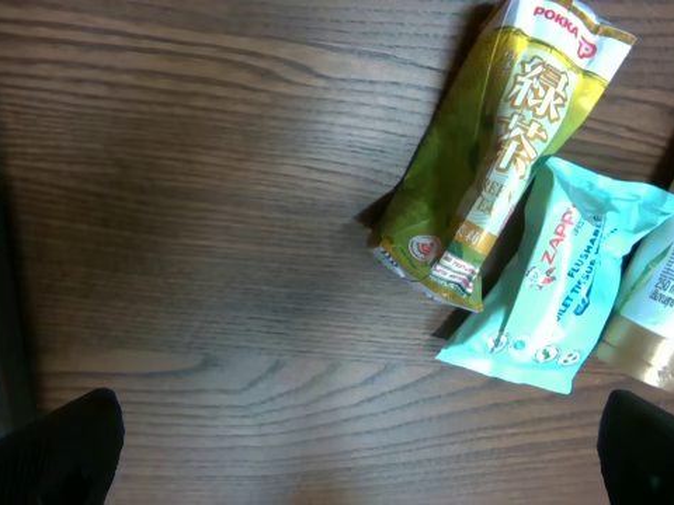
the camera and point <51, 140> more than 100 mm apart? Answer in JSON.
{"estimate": true}
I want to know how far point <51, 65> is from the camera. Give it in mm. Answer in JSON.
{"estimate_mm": 206}
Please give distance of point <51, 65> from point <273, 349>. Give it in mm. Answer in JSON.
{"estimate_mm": 172}
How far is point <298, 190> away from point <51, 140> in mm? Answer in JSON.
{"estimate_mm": 116}
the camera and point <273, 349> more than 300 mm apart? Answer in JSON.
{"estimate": false}
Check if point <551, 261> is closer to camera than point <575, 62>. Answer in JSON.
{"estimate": false}
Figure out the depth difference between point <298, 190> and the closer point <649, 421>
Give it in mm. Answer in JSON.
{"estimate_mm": 155}
